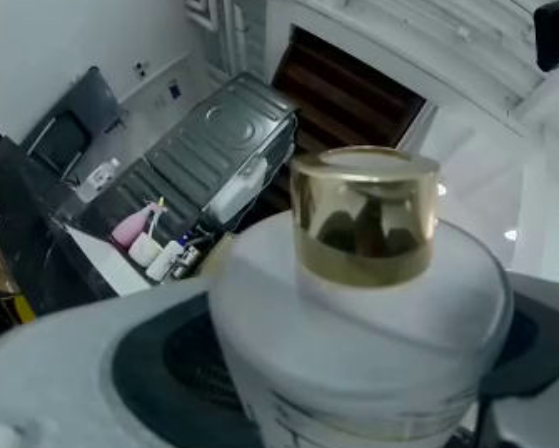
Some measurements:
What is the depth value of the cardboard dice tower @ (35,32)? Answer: No cardboard dice tower visible
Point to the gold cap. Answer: (364,228)
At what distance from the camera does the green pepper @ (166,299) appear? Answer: Not in the image
